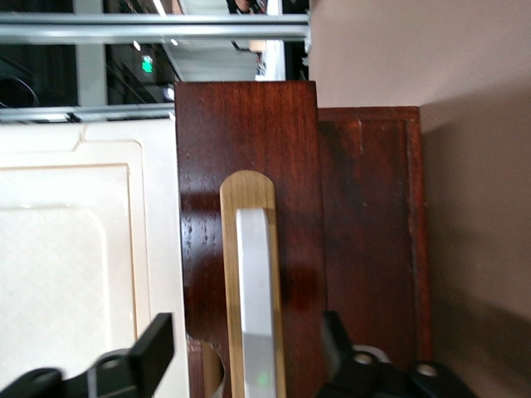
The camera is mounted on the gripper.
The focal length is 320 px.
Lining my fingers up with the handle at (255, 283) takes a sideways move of 6mm to the right.
